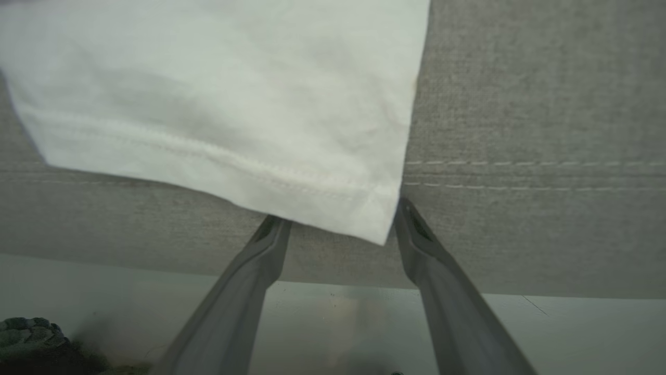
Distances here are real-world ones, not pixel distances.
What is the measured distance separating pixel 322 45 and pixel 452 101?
4.5 cm

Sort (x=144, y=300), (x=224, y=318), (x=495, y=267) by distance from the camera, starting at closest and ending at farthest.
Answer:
(x=224, y=318), (x=495, y=267), (x=144, y=300)

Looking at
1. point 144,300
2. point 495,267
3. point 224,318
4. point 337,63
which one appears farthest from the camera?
point 144,300

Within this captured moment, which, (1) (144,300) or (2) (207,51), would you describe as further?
(1) (144,300)

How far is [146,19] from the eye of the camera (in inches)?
3.27

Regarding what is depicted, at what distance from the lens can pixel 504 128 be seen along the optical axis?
86 millimetres

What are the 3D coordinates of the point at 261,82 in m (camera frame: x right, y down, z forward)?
(-0.023, -0.033, 0.083)

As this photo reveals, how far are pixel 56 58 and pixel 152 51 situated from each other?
3.8 centimetres

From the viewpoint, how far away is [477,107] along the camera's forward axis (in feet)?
0.272

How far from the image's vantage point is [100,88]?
8.5 centimetres

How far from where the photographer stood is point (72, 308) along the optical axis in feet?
1.540

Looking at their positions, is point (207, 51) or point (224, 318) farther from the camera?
point (207, 51)

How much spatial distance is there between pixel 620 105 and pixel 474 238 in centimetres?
6.8

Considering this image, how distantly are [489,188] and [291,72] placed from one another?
85 millimetres

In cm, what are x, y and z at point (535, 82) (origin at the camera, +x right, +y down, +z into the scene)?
(6.2, -3.2, 7.7)

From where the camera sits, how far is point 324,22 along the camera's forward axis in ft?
0.260

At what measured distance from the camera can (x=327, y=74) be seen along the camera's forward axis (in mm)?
82

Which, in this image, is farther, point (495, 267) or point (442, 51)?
point (495, 267)

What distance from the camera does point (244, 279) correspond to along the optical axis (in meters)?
0.069

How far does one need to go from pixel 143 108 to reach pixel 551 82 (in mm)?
133

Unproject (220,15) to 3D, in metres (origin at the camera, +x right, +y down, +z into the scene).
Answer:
(-0.036, -0.055, 0.081)

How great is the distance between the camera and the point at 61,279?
1.527 feet
